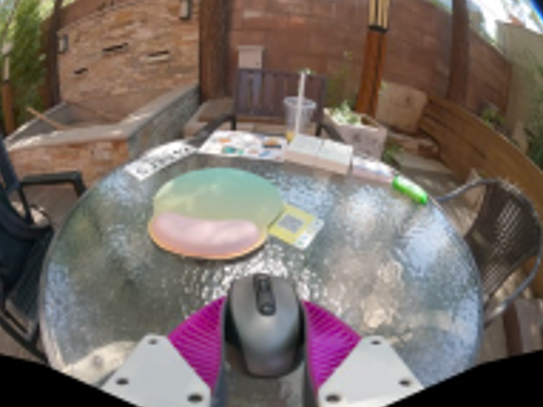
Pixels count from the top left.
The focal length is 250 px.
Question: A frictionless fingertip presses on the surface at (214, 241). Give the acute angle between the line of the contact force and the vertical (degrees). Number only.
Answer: 25

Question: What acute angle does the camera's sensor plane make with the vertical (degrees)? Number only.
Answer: 36

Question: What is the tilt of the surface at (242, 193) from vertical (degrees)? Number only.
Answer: 88

